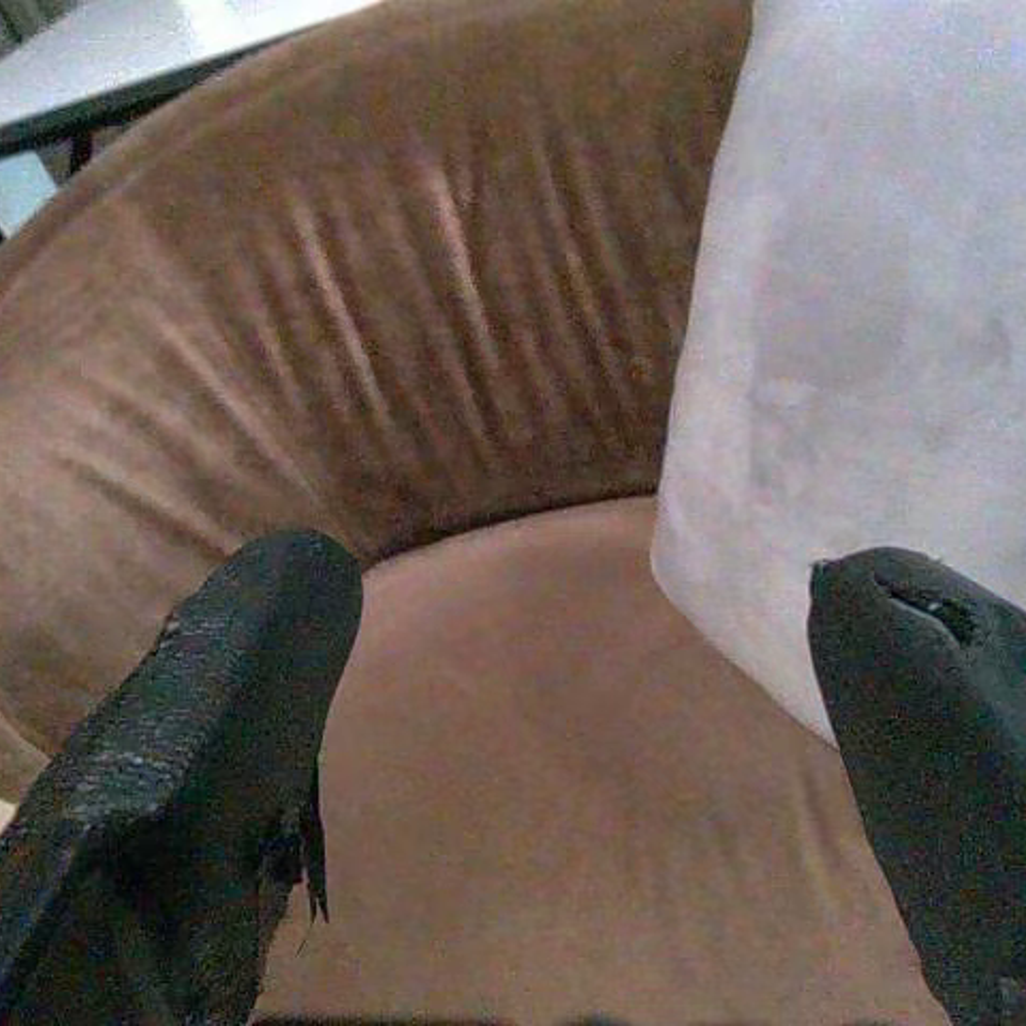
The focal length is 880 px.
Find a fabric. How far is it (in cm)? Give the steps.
Position in the image: (362, 298)
Edges: (190, 94), (406, 548)
Span in pixels = √((406 - 190)² + (548 - 94)²) = 503 px
True span ≈ 38.4 cm
Depth = focal length × true span / span in pixels = 880 × 38.4 / 503 = 67.2 cm
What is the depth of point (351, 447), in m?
0.68
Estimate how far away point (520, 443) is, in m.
0.68
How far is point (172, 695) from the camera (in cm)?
6.5
